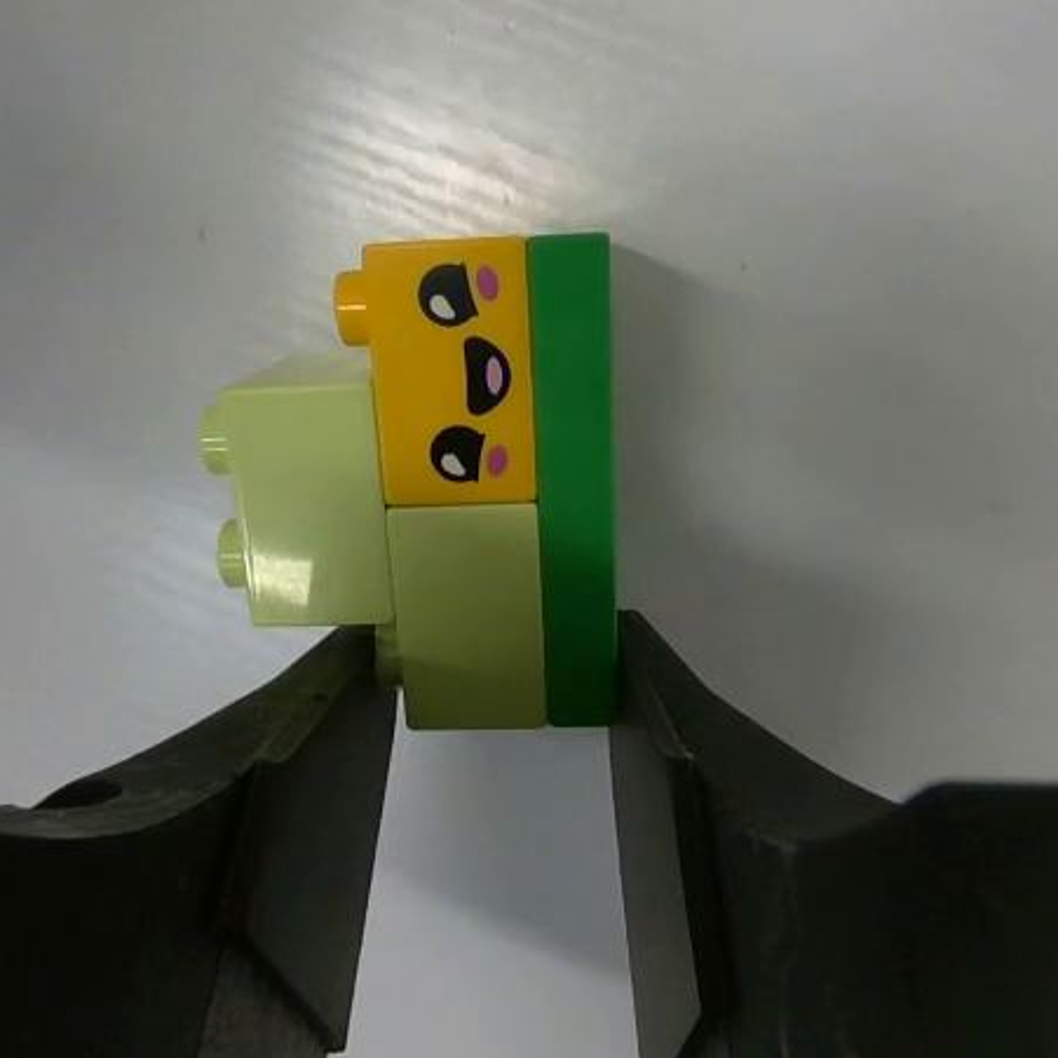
sensor-to-green brick at pixel (x=566, y=266) distance = 4.2 inches.
physical length of the green brick at pixel (x=566, y=266) = 2.5 inches.
